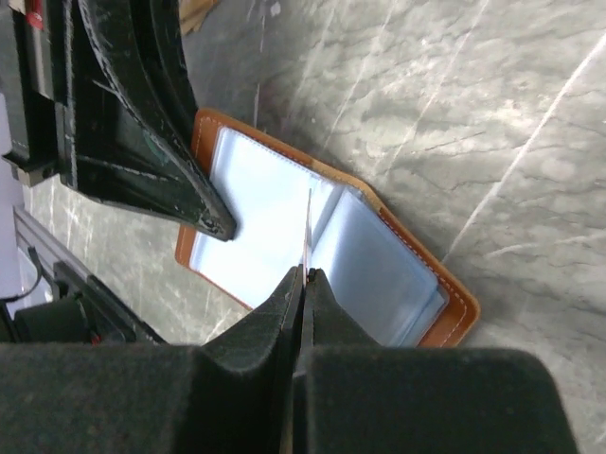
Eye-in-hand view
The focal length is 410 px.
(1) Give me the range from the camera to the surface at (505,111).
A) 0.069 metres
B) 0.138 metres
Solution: B
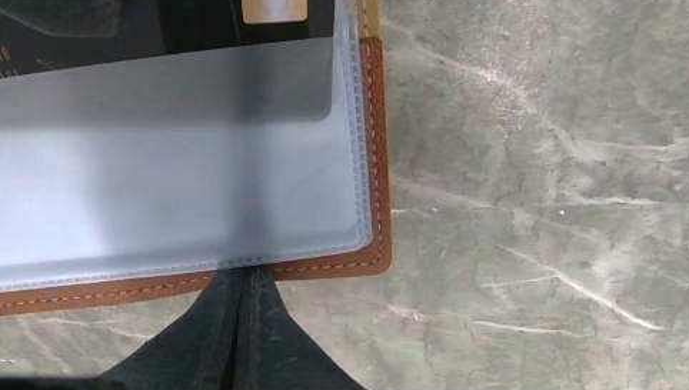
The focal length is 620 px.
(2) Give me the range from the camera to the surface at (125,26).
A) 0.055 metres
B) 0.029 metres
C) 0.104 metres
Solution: C
